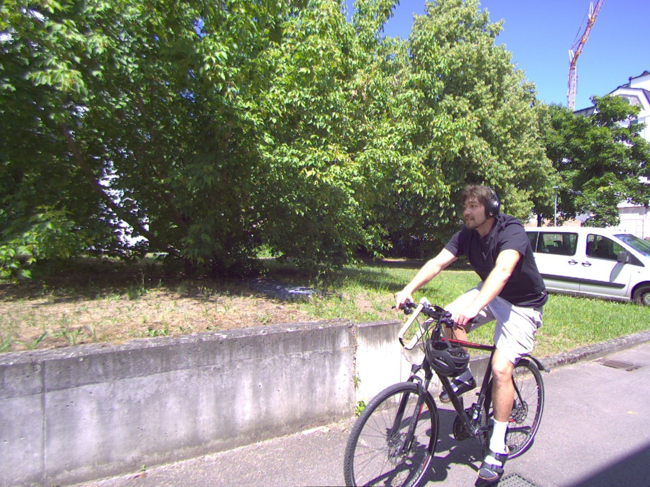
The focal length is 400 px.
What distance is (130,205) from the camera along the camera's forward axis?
531 cm

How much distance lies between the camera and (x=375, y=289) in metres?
6.47

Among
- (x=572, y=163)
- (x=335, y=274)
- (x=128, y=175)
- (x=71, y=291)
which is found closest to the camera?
(x=71, y=291)

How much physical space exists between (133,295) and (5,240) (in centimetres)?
135

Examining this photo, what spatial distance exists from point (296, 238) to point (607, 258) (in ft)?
24.7

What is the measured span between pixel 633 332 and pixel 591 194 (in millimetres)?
20187

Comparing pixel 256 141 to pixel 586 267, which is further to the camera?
pixel 586 267

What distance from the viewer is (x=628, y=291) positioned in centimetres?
891

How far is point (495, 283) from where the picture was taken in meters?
2.83

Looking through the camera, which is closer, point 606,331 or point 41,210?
point 41,210

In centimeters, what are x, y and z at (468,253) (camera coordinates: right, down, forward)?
(103, 7, 283)

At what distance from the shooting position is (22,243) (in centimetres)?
420

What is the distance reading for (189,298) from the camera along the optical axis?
4.39m

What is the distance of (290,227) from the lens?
765 cm

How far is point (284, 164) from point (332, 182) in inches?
47.3

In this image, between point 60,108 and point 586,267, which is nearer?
point 60,108

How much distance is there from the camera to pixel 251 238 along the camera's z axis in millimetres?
7439

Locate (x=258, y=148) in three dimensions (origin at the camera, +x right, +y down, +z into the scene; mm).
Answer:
(-810, -1109, 4921)

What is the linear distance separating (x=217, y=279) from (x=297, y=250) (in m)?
1.54

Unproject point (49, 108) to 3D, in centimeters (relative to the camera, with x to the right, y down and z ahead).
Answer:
(-265, -126, 400)

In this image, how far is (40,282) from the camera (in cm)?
524

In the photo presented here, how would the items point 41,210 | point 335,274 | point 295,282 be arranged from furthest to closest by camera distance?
1. point 335,274
2. point 295,282
3. point 41,210

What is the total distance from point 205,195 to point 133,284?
139cm
